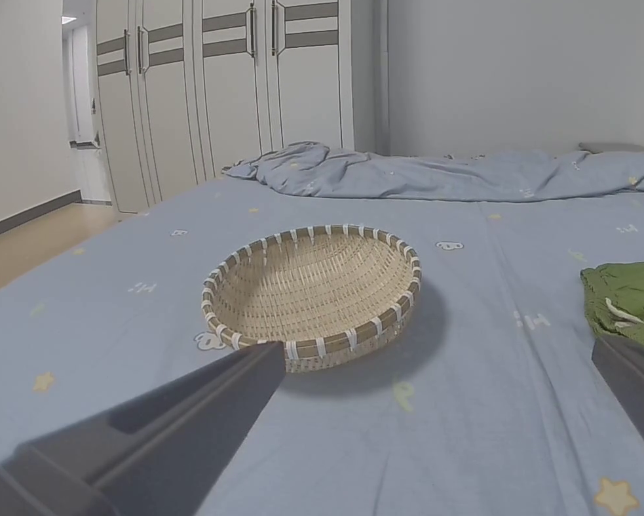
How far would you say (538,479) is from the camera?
21.8 centimetres

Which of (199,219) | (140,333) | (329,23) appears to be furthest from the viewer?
(329,23)

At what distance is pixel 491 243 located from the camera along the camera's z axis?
58.5 centimetres

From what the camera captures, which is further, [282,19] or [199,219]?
[282,19]

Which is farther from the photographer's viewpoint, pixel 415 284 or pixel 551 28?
pixel 551 28

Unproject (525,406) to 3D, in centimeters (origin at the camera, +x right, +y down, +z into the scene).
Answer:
(18.2, 15.4, 28.2)

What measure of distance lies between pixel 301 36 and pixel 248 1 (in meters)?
0.31

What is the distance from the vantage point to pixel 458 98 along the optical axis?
5.193 feet

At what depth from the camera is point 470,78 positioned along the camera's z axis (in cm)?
151.2

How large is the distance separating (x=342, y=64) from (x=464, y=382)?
51.79 inches

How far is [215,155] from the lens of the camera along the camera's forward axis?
1656 millimetres

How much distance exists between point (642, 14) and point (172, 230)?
2379 millimetres

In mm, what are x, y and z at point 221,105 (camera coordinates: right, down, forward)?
(-502, -679, 1524)

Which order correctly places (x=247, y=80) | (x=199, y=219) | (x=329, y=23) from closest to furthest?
(x=199, y=219) < (x=329, y=23) < (x=247, y=80)

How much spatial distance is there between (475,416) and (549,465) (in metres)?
0.08

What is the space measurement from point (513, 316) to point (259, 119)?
1409 millimetres

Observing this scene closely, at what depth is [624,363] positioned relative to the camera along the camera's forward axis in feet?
0.20

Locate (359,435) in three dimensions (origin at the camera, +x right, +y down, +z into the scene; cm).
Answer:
(2.5, 16.2, 30.4)

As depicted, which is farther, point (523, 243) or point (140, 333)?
point (523, 243)

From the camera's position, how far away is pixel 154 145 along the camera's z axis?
5.738ft

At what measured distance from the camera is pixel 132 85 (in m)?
1.64

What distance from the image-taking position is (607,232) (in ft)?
1.76

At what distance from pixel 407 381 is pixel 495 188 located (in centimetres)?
66.9
